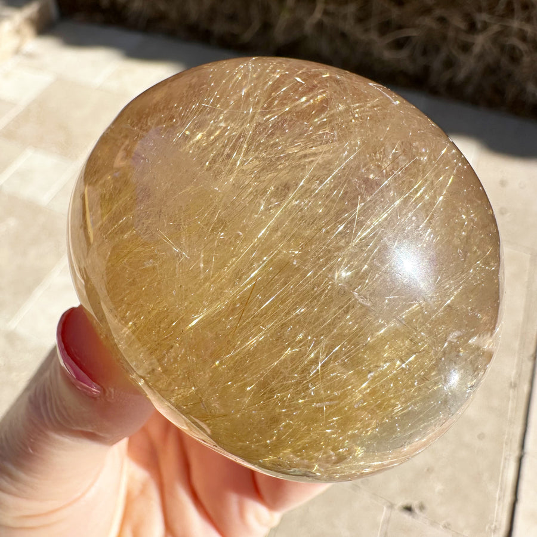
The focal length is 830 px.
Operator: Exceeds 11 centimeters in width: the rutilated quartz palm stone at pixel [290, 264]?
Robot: no
